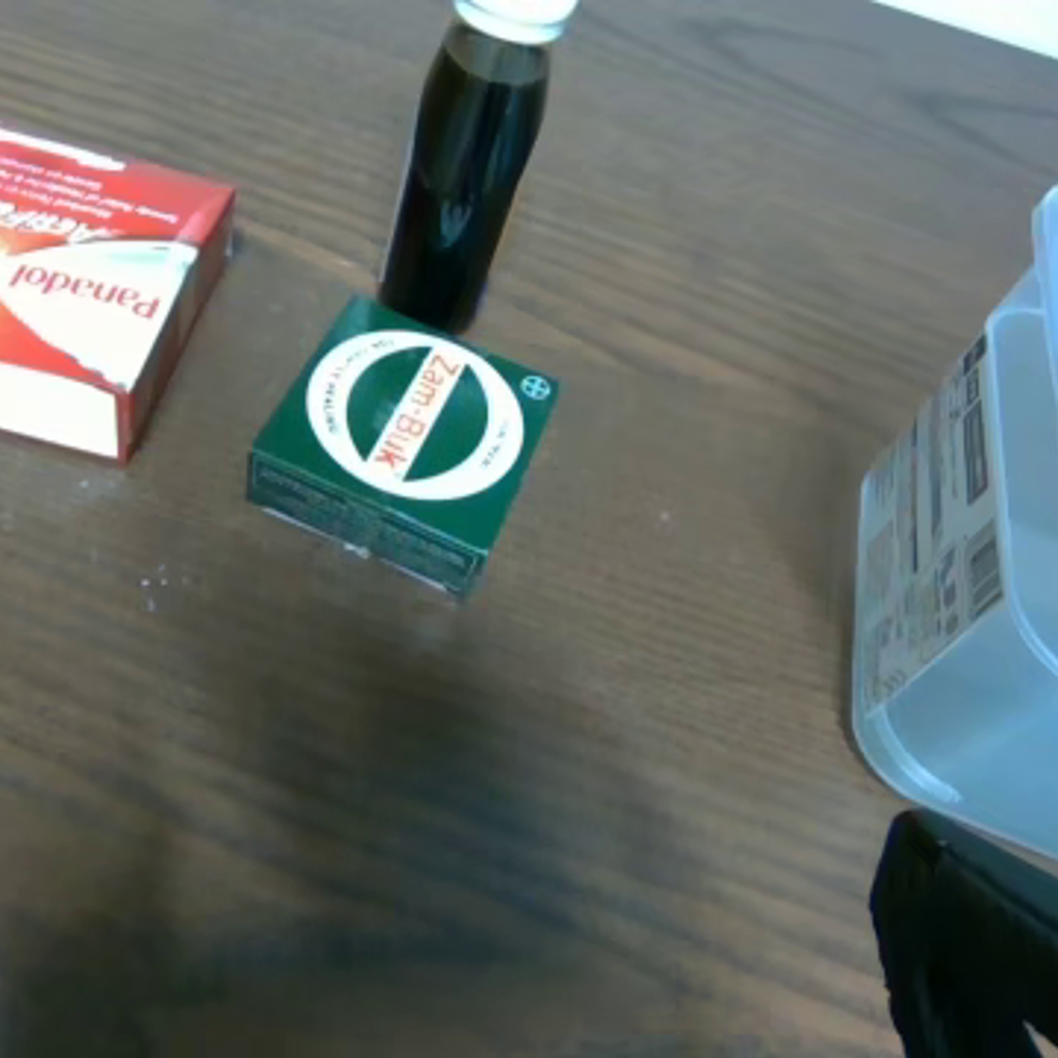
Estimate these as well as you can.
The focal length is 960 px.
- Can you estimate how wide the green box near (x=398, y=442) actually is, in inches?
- 2.4in
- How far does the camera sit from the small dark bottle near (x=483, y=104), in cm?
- 23.7cm
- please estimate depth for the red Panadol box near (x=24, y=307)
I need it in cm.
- 23.4cm
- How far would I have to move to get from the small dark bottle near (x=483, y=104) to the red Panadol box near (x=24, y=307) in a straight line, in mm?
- 124mm
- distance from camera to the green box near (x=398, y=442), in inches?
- 9.3in
